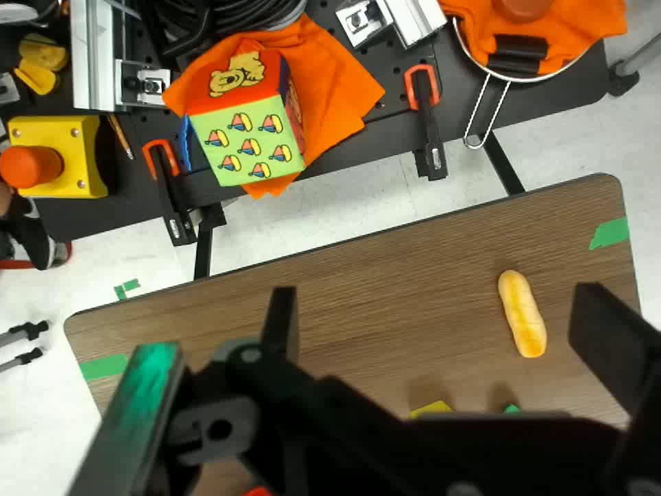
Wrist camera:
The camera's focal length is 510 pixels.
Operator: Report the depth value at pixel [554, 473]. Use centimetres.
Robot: 8.2
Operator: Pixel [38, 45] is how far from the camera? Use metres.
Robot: 0.478
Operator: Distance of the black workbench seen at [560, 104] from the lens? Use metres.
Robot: 0.492
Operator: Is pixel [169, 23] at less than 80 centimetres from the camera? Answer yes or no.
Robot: yes
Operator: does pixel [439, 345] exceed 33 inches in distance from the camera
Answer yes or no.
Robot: no
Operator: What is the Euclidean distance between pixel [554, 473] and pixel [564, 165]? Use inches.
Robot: 51.2
